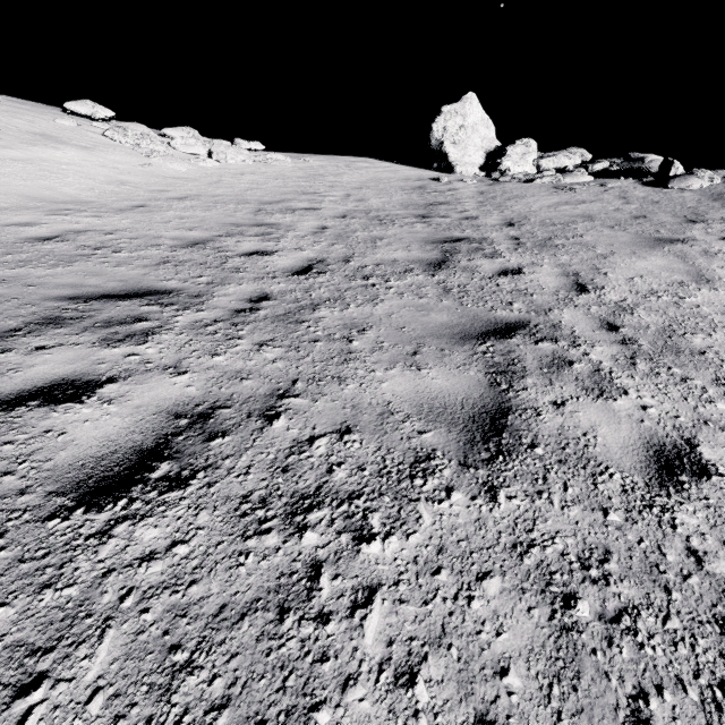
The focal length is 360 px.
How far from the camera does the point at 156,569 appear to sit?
5.02ft

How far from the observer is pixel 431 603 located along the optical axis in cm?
148

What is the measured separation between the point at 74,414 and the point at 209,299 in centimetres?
217

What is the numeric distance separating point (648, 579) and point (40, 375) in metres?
3.86

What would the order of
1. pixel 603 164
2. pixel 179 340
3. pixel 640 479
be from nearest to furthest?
pixel 640 479 < pixel 179 340 < pixel 603 164

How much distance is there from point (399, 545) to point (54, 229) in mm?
7644

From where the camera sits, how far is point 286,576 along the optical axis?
154cm

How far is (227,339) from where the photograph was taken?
134 inches

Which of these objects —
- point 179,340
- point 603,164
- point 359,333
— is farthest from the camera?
point 603,164

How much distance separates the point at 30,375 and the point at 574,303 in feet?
18.8

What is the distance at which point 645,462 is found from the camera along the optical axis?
2.29 metres

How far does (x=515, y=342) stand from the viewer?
144 inches

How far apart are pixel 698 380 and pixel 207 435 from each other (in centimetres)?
411

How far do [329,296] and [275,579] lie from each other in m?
3.61

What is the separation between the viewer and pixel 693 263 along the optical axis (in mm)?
6207

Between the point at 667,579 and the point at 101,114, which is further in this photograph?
the point at 101,114

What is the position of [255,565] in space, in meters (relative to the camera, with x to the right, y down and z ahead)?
(-0.46, 0.88, 1.57)

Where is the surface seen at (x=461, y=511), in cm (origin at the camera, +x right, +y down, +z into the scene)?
(52, 78, 189)

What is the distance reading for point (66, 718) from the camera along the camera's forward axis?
1.11 m

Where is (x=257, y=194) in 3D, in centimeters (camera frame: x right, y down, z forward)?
(-306, -491, 1059)

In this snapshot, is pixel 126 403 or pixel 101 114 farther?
pixel 101 114

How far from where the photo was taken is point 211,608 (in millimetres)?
1410
